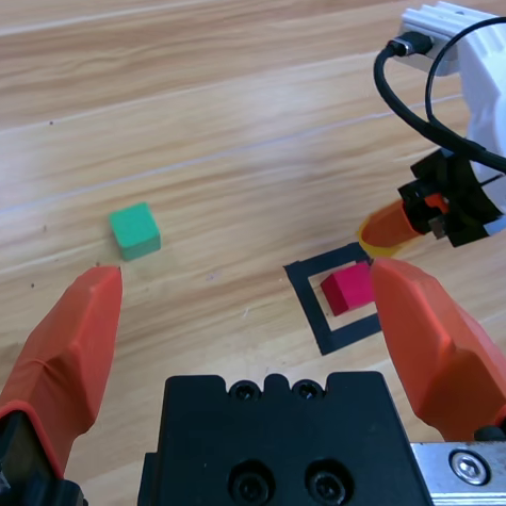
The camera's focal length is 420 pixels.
- Tell me the width of the small matte teal-green cube at <133, 226> in the real world. Tell me briefly.
- About 4.0 cm across.
- what depth is the small matte teal-green cube at <133, 226> at
Tell me briefly.
- I'd estimate 41.5 cm.
